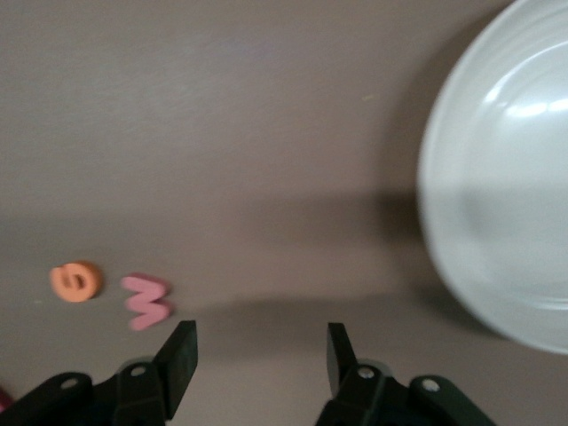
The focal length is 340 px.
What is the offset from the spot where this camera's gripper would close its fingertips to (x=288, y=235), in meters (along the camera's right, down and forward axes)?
(0.012, -0.047, 0.043)

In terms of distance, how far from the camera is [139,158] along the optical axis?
202mm

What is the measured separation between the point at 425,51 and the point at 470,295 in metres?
0.137

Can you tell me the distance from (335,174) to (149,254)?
123 mm

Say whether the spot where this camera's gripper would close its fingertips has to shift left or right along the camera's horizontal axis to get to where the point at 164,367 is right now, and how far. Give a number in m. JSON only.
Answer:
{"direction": "left", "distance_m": 0.031}

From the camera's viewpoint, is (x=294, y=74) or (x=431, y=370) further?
(x=431, y=370)

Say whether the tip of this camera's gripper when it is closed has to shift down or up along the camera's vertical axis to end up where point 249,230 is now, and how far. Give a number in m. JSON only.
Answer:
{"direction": "up", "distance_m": 0.050}

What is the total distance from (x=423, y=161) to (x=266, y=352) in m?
0.150

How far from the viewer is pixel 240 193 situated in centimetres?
20.3

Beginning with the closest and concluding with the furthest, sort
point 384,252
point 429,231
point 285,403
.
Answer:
point 429,231, point 384,252, point 285,403

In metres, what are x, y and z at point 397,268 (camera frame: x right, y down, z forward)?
(0.067, 0.033, 0.207)

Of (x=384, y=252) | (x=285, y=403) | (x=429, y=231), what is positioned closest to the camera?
(x=429, y=231)

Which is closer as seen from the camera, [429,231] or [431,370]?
[429,231]

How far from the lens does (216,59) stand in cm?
19.1

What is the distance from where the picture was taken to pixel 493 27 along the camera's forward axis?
161 mm

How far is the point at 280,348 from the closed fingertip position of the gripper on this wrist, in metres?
0.062

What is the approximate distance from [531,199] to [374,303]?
4.18 inches

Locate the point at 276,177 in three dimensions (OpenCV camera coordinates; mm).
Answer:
(-6, -22, 201)

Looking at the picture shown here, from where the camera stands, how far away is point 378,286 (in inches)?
8.24

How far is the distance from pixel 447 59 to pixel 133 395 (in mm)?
210

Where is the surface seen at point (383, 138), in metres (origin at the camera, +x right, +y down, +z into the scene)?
(0.055, -0.043, 0.194)

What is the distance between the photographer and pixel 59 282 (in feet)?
0.686

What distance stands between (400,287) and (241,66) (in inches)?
6.28

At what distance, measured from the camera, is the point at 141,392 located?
0.337 ft

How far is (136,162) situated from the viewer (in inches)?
7.98

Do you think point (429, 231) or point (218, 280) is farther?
point (218, 280)

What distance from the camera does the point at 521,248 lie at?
0.195 meters
